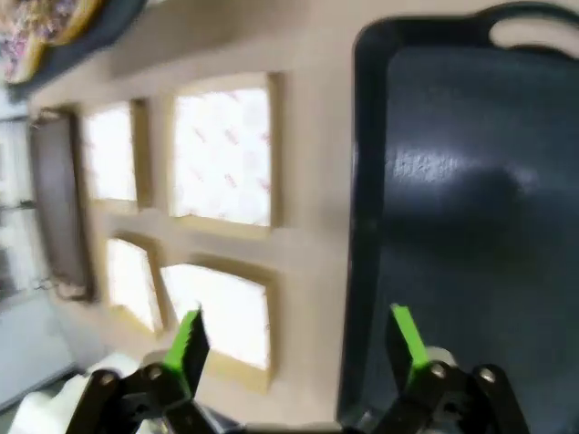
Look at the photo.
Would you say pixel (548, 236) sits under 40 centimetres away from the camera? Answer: yes
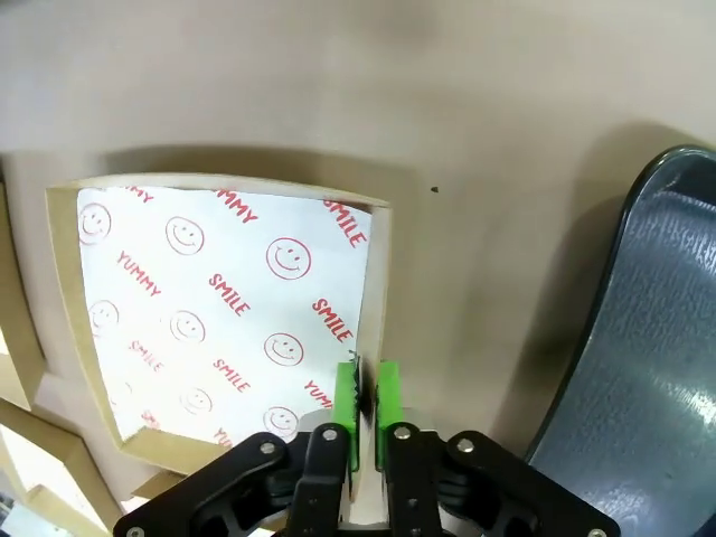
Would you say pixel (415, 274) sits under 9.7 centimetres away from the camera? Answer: no
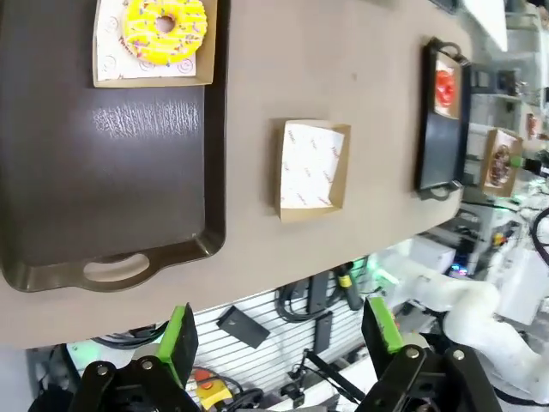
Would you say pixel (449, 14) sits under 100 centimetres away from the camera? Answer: yes
